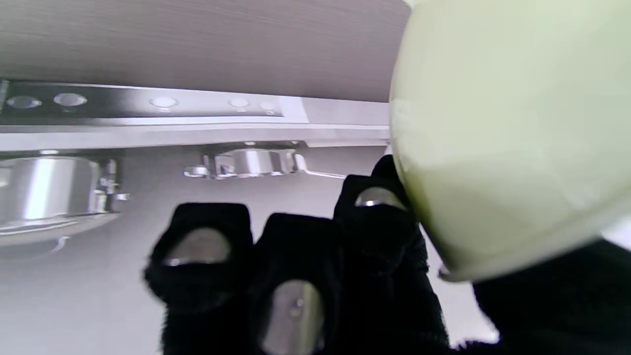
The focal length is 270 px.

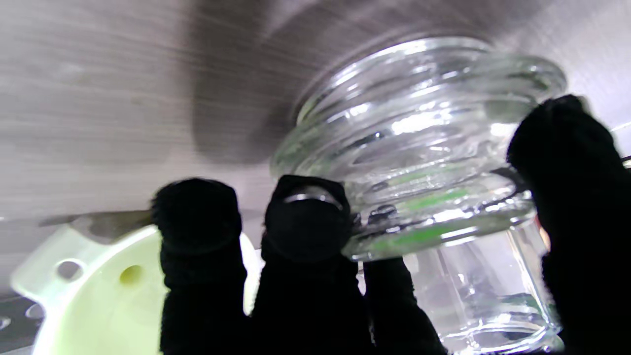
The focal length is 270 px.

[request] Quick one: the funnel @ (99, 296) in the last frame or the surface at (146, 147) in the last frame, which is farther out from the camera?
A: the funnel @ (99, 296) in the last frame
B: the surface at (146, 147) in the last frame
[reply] A
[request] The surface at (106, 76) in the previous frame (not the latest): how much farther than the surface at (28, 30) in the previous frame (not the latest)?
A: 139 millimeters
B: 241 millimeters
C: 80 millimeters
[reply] C
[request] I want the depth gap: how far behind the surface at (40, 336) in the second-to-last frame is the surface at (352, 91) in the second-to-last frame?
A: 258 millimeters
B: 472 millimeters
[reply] A
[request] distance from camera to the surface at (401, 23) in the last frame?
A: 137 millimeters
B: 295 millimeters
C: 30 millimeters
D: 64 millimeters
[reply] D
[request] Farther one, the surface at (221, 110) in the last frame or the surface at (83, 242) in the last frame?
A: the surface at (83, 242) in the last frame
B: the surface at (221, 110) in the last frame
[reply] A
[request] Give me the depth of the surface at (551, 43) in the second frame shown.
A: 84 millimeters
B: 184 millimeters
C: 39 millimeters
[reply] A
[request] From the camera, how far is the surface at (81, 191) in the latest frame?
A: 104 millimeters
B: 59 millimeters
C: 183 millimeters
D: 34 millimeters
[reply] A
